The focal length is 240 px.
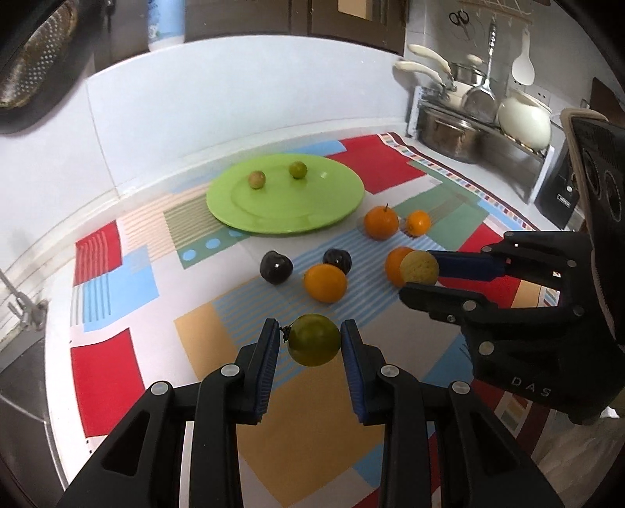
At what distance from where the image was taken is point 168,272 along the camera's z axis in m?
0.230

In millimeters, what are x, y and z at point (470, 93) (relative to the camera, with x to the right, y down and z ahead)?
(390, -416, 369)

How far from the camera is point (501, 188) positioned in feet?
1.393

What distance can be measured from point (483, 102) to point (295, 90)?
456 mm

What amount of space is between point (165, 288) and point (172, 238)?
0.267 ft

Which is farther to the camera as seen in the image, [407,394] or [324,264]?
[324,264]

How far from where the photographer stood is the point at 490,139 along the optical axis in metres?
0.522

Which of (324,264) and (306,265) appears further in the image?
(306,265)

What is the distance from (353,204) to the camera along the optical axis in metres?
0.288

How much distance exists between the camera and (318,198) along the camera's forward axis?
0.318 meters

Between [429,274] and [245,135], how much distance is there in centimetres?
36.6

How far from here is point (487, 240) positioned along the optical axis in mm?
280

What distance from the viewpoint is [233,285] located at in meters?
0.221

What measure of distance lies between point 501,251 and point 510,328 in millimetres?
66

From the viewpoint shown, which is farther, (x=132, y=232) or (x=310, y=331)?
(x=132, y=232)

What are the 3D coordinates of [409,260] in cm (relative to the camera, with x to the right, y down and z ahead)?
(6.3, -0.3, 14.1)

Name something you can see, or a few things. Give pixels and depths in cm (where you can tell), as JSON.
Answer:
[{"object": "white kettle", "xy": [524, 118]}, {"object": "green plate", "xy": [340, 203], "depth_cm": 29.7}, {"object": "soap bottle", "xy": [166, 23]}, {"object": "green round fruit", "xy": [313, 339], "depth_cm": 11.1}]

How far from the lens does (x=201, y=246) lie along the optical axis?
0.258 metres
